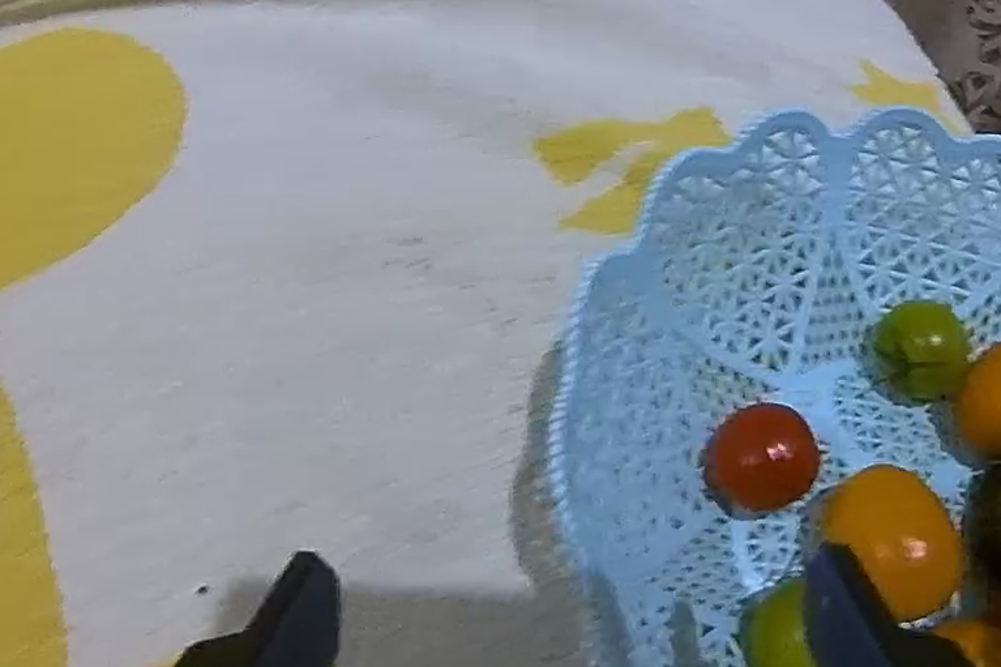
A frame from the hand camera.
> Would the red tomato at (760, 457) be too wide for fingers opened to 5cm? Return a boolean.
False
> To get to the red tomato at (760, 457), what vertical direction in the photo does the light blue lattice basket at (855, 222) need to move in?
down
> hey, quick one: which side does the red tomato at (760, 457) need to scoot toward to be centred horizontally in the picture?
left
